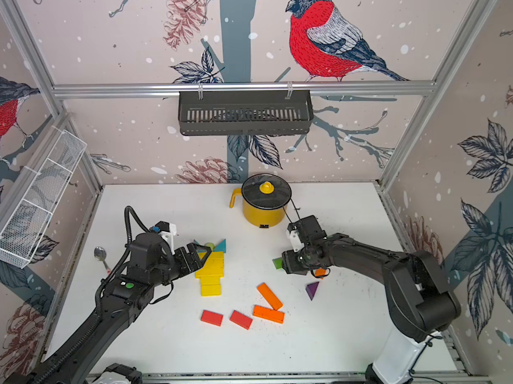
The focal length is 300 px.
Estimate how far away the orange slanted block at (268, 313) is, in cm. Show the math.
Actual size ≈ 9.2 cm
Endpoints: (253, 308), (283, 318)
Apparent size = sqrt((283 - 253)^2 + (318 - 308)^2) = 32 px
Distance from the camera = focal length * actual size / apparent size = 300 * 9.2 / 32 = 86.2 cm
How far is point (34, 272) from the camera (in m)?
0.891
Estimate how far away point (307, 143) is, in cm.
114.4
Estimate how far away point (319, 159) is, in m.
1.199
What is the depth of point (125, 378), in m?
0.643
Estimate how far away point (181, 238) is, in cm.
105.7
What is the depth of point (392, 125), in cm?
106.8
